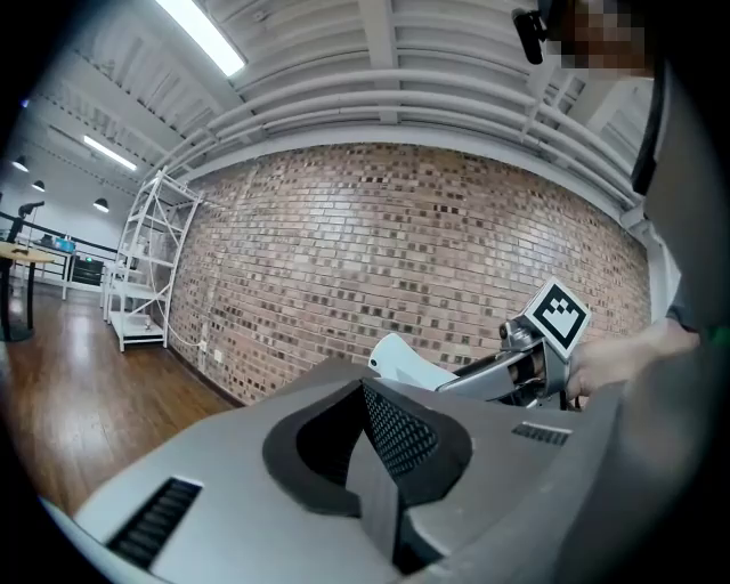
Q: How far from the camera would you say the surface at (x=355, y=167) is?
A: approximately 1155 millimeters
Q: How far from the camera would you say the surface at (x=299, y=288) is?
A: approximately 1095 millimeters
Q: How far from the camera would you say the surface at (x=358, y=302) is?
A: approximately 1018 millimeters
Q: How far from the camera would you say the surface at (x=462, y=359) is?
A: approximately 879 millimeters
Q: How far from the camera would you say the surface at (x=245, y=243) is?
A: approximately 1236 millimeters
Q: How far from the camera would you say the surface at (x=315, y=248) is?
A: approximately 1113 millimeters
